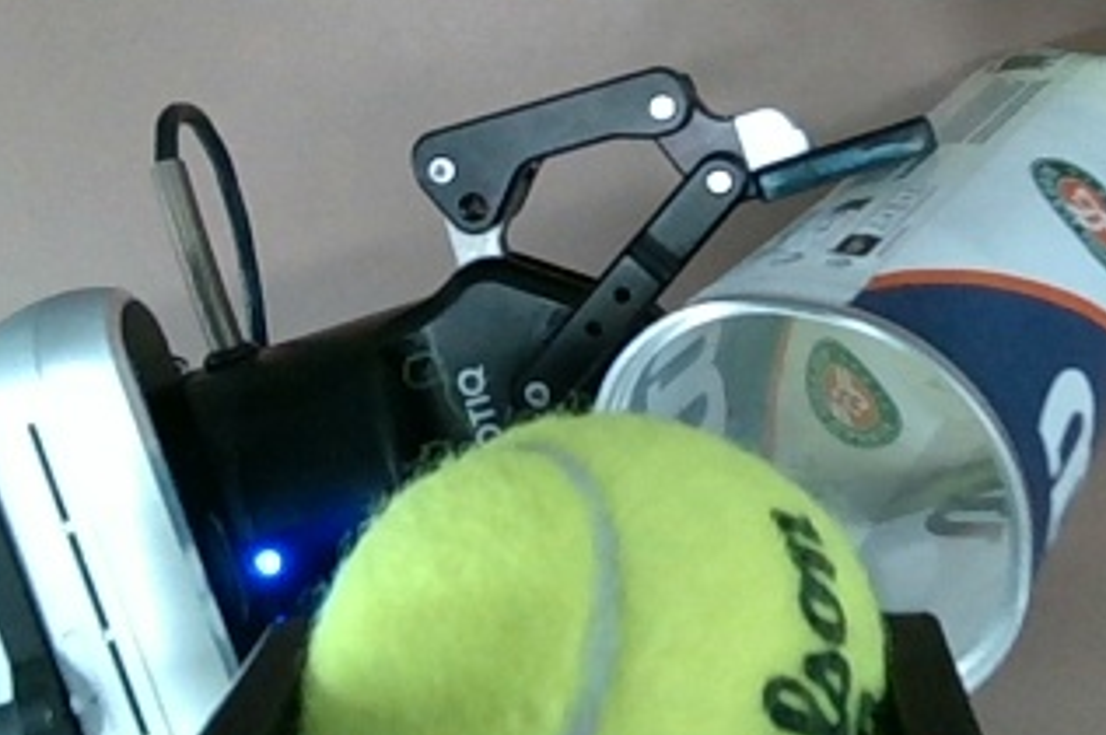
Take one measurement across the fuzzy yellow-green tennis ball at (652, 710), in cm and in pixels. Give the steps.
Physical span ≈ 5.9 cm
Edges: (302, 710), (883, 710)
Apparent span = 883 - 302 = 581 px
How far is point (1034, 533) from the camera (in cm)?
20.3
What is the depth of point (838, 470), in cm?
25.8
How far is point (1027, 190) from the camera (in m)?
0.265
